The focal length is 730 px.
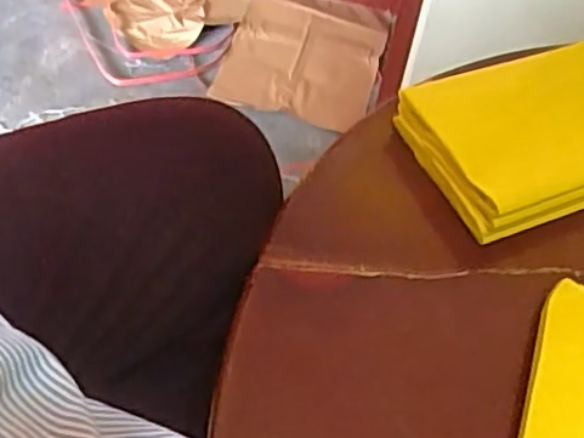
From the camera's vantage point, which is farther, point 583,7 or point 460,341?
point 583,7

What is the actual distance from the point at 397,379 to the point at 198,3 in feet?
3.495

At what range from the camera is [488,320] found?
0.446 metres

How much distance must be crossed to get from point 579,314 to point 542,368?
0.143ft

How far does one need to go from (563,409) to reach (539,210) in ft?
0.430

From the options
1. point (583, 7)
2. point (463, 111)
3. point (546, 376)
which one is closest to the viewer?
point (546, 376)

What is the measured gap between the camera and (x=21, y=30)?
1313mm

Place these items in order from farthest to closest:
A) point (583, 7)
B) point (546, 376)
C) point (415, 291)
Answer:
point (583, 7) > point (415, 291) > point (546, 376)

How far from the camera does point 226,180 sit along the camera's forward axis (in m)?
0.442

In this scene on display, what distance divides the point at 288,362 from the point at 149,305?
8.5cm

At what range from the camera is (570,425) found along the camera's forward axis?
1.306 ft

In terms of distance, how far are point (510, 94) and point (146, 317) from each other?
29.9cm

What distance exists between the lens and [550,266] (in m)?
0.480

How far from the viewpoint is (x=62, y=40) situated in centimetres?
127.8

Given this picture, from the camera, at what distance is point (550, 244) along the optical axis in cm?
49.7

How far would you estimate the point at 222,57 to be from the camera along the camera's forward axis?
130.0cm

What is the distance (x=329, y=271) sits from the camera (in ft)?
1.519

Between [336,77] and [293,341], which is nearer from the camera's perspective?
[293,341]

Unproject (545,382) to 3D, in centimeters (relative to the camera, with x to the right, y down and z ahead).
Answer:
(13.8, 8.8, 41.2)

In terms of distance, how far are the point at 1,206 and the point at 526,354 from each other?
1.012ft

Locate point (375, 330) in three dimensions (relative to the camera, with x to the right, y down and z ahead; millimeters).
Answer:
(49, 65, 436)

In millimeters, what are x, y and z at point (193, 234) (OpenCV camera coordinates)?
(-57, 9, 421)

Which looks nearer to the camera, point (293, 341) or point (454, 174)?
point (293, 341)
